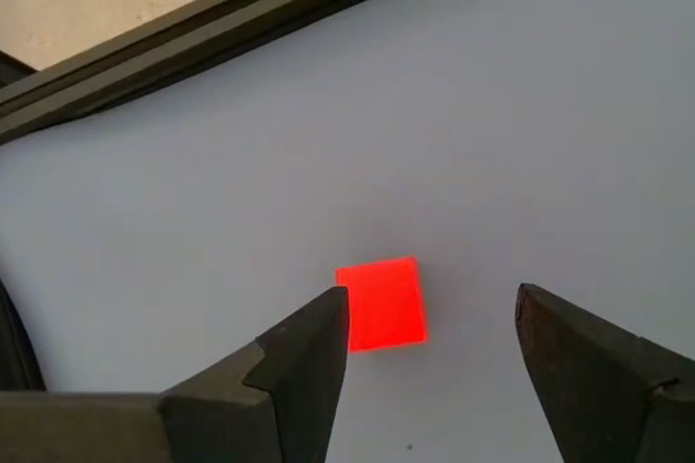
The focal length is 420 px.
* **the small red block @ (384, 305) z distance from camera:** 0.15m
* **L/R of the small red block @ (384, 305) w.r.t. gripper:** left
